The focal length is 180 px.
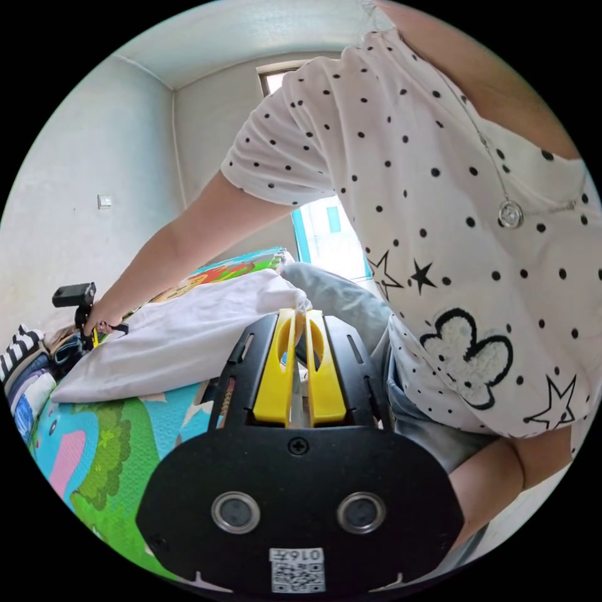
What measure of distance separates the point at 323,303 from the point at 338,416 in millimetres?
449

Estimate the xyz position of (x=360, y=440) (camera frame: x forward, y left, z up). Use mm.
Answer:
(46, -18, -43)

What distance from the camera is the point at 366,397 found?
0.215 feet

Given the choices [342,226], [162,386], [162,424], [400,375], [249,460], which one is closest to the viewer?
[249,460]

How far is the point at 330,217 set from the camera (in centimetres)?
194.5

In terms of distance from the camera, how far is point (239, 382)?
0.071m

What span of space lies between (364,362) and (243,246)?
2050 mm

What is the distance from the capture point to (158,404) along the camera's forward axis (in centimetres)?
14.8

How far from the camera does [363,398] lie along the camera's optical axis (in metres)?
0.065

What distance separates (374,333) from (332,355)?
0.378 metres

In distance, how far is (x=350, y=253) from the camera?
7.018 feet

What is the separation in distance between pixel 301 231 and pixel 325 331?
1.982 meters

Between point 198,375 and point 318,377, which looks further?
point 198,375

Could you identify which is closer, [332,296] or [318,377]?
[318,377]

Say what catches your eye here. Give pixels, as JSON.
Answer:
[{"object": "colourful play mat", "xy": [106, 439]}, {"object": "person", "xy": [464, 251]}, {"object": "white short sleeve", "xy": [188, 332]}]

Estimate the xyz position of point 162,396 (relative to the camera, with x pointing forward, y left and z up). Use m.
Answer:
(0.159, 0.173, -0.110)

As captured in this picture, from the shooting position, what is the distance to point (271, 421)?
60 mm

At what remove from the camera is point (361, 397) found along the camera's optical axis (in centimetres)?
6.5
